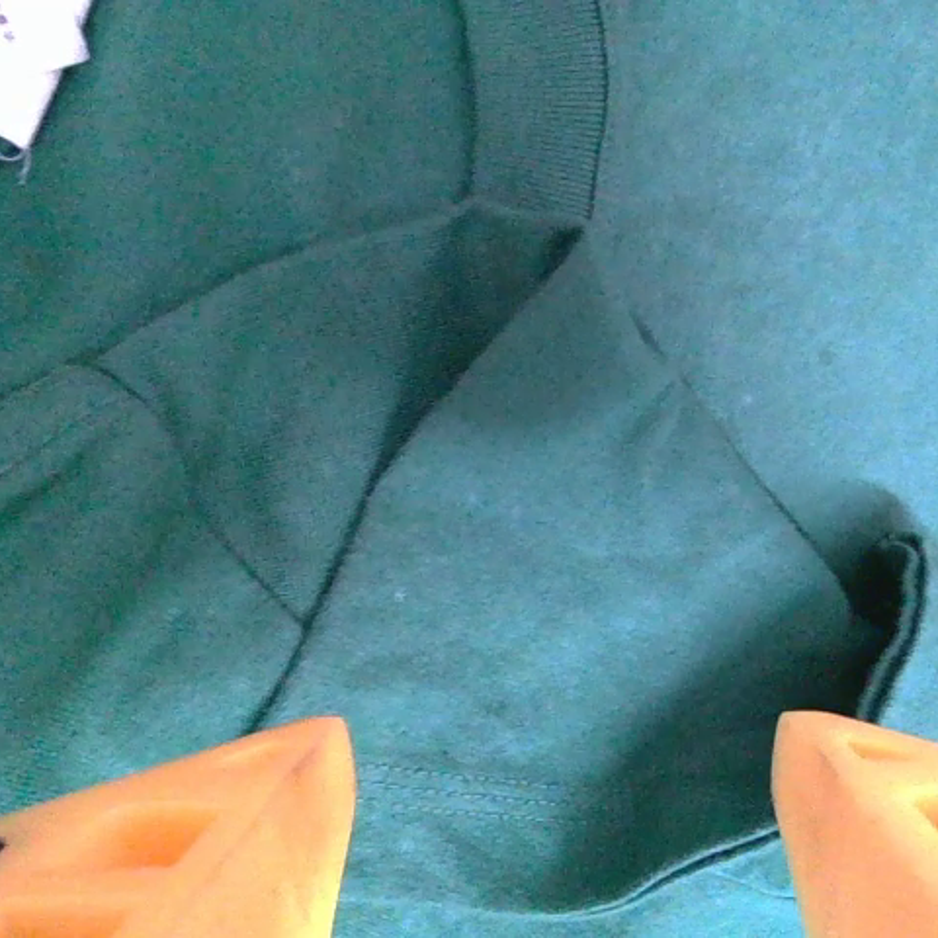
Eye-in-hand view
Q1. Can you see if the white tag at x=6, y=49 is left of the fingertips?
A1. yes

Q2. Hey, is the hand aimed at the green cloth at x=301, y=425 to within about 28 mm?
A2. no

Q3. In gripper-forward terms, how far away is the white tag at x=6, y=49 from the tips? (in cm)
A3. Looking down the gripper's axis, the fingertips are behind the white tag at x=6, y=49 by 4.7 cm.

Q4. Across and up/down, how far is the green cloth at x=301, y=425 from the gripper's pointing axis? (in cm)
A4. To line the gripper up with the green cloth at x=301, y=425 in its own frame, it should move 4.4 cm left and 2.3 cm up.

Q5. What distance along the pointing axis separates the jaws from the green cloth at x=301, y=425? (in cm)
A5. Depth-wise, along the approach, the green cloth at x=301, y=425 lies in front of the fingers by 4.9 cm.

